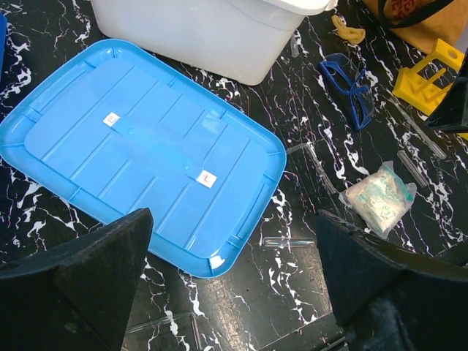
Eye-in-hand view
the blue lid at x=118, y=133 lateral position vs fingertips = Left 158 mm.
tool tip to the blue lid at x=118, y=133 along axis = 213 mm.
